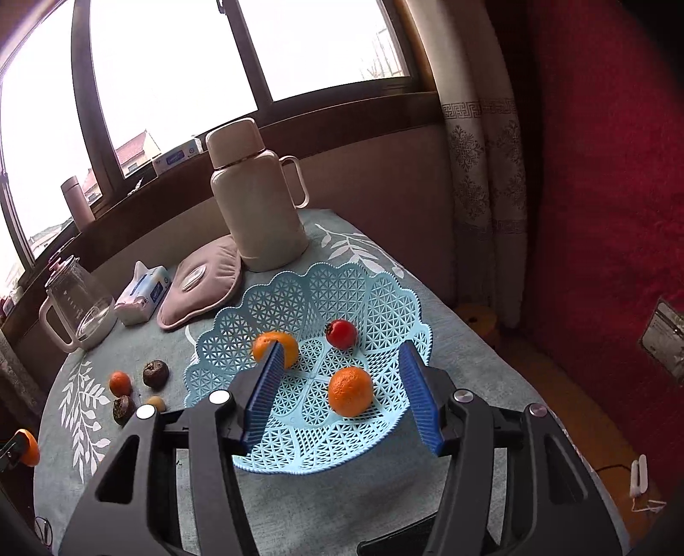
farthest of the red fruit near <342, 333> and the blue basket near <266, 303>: The blue basket
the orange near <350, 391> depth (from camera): 7 in
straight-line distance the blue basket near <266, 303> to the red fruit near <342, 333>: 4 in
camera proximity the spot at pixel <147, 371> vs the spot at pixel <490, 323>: The spot at pixel <147, 371>
